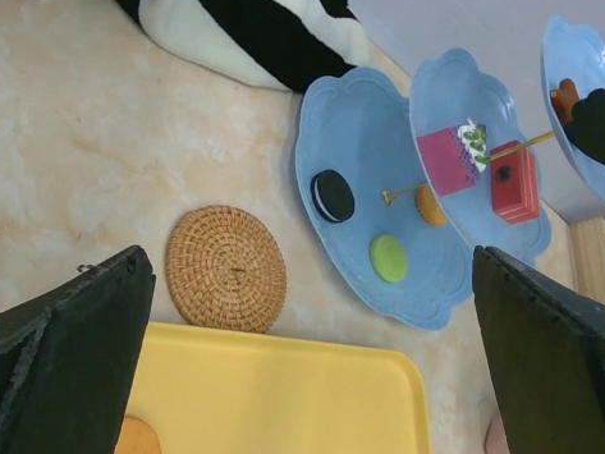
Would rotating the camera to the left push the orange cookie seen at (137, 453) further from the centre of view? No.
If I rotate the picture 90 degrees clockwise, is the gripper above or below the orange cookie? Below.
